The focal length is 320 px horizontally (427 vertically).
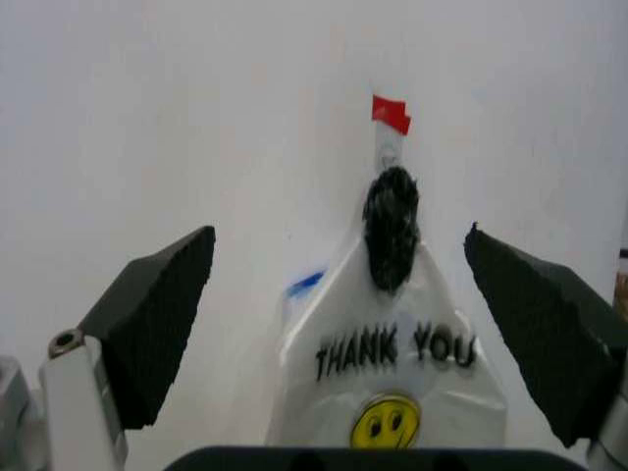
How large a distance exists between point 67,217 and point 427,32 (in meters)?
0.469

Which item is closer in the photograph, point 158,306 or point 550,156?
point 158,306

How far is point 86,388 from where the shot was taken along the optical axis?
62 millimetres

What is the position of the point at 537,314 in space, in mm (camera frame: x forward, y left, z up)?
(91, -65, -17)

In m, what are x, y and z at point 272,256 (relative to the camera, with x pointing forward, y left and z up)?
(0.396, 0.049, -0.019)

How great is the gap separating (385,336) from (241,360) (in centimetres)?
18.6

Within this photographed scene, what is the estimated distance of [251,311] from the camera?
39.4 cm

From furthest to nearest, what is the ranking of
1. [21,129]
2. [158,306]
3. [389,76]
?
1. [389,76]
2. [21,129]
3. [158,306]

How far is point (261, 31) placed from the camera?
372 millimetres

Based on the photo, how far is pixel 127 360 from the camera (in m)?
0.074

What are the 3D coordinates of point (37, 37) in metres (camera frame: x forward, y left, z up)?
(0.311, 0.270, 0.146)

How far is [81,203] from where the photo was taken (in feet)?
1.091

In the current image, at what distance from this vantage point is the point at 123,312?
77 mm

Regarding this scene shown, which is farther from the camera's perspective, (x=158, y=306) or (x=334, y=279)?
(x=334, y=279)

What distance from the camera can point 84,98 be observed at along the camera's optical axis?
1.069 ft

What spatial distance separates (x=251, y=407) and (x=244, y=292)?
112 mm

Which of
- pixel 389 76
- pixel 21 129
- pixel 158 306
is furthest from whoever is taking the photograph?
pixel 389 76

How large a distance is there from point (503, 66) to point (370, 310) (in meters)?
0.346

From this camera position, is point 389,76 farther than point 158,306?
Yes

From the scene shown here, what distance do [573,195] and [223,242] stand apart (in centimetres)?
58.2

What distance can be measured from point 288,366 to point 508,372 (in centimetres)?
41.1

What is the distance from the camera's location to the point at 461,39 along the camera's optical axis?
452mm

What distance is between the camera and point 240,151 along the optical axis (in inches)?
14.77
